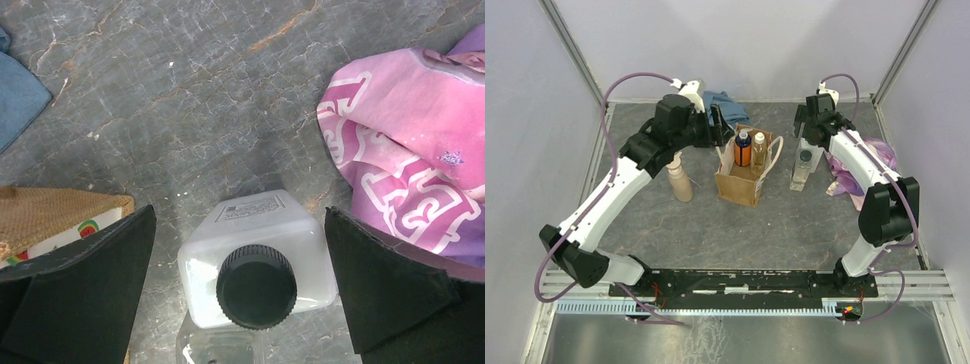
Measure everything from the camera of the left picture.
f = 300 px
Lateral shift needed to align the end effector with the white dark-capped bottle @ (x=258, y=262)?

Approximately 0.8 cm right.

